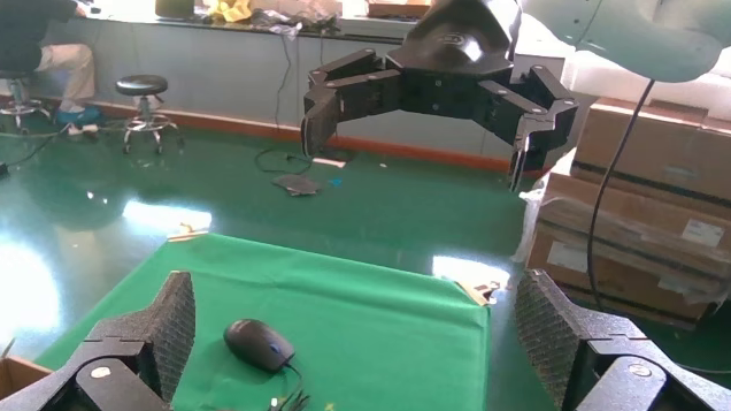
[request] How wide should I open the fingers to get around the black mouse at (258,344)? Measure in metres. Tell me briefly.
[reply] The true width of the black mouse at (258,344) is 0.056 m.
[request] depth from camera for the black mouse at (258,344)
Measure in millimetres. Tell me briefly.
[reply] Along the camera's viewing axis, the black mouse at (258,344) is 657 mm out.
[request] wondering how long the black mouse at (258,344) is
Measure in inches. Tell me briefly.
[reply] The actual length of the black mouse at (258,344) is close to 3.6 in.
